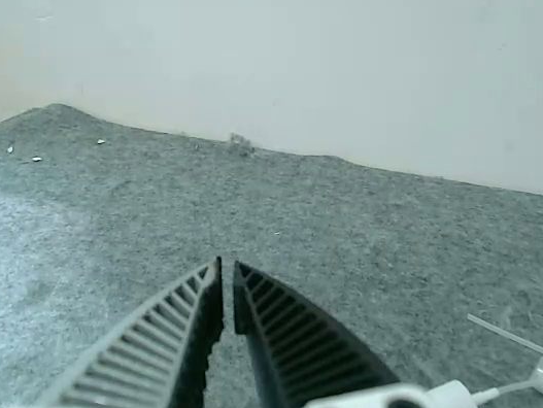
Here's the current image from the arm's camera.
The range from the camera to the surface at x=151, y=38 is 51 cm.
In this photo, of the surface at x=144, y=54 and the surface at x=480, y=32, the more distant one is the surface at x=144, y=54.
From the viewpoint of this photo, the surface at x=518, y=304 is 38 cm away.
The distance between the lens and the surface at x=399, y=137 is 51 cm.
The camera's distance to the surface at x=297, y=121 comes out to 53 cm.
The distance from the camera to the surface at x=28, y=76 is 59 cm.
